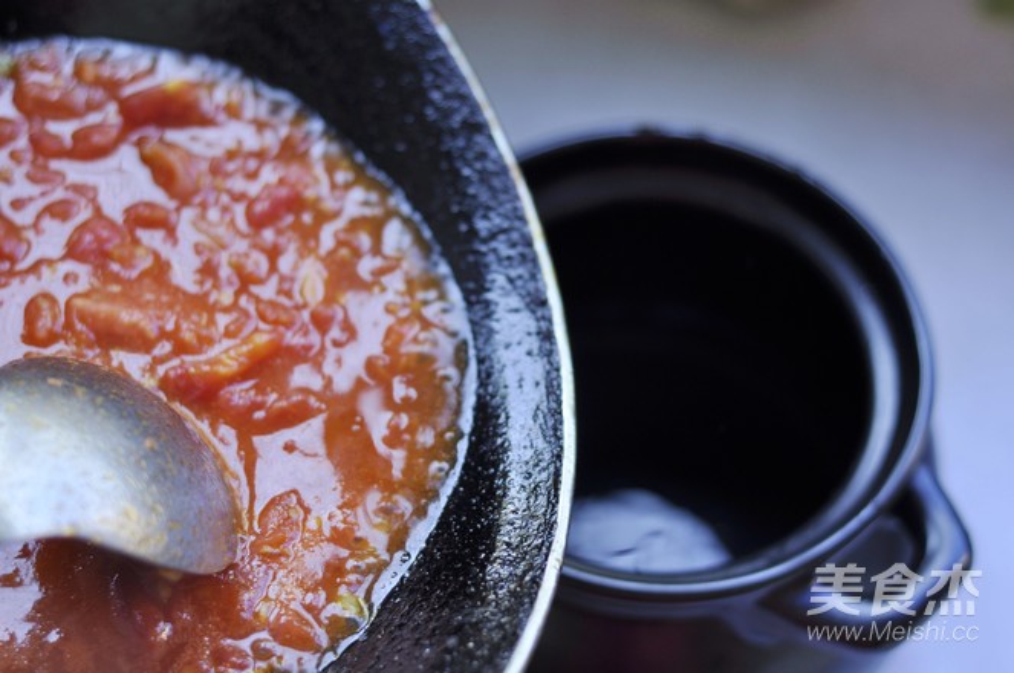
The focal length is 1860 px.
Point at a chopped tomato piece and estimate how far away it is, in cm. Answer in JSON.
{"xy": [221, 367], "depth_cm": 65.2}
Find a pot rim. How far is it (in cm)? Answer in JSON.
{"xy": [886, 474], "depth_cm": 72.4}
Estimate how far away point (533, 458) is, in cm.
65.6
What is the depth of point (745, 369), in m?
0.846
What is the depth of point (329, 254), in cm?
69.2
